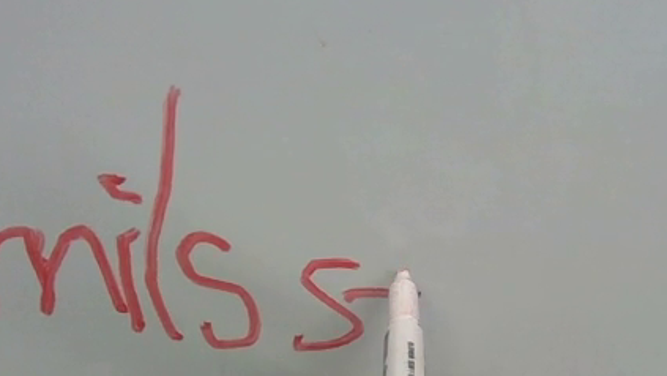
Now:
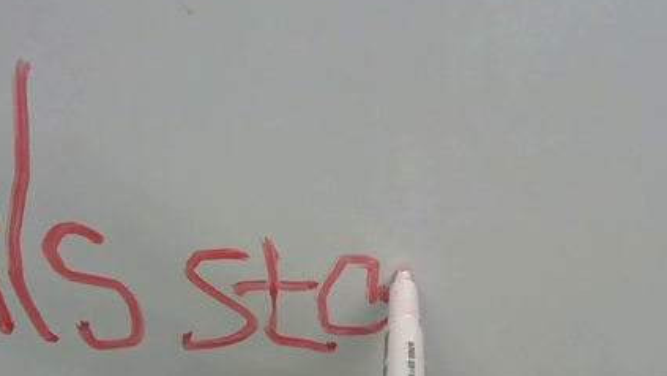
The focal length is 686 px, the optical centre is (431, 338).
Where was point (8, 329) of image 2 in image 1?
[140, 327]
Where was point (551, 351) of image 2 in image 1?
[633, 361]
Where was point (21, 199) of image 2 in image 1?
[161, 210]
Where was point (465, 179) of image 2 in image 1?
[563, 198]
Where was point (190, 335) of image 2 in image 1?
[300, 337]
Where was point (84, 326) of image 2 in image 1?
[206, 326]
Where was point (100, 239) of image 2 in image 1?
[227, 247]
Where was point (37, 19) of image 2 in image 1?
[189, 51]
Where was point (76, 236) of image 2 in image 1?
[206, 244]
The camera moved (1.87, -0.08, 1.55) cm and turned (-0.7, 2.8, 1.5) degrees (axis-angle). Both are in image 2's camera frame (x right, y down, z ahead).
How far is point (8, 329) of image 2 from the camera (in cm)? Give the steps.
Same point in image 1: (140, 327)
Lens distortion: small
Without the rotation = (140, 327) rotated by (0.7, -2.8, -1.5) degrees = (99, 327)
Parallax in x = 99 - 8 = 91 px
Pixels from centre = 99 - 431 = -332 px
Depth = (focal length * move right - pixels from centre * move ahead) / parallax = (686 * 1.87 - (-332) * 1.55) / 91 = (1282.82 - (-514.6)) / 91 = 1797.42 / 91 = 19.8 cm
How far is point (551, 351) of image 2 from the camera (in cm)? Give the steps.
Same point in image 1: (633, 361)
Lens distortion: small
Without the rotation = (633, 361) rotated by (0.7, -2.8, -1.5) degrees = (597, 348)
Parallax in x = 597 - 551 = 46 px
Pixels from centre = 597 - 431 = 166 px
Depth = (focal length * move right - pixels from centre * move ahead) / parallax = (686 * 1.87 - 166 * 1.55) / 46 = (1282.82 - 257.3) / 46 = 1025.52 / 46 = 22.3 cm
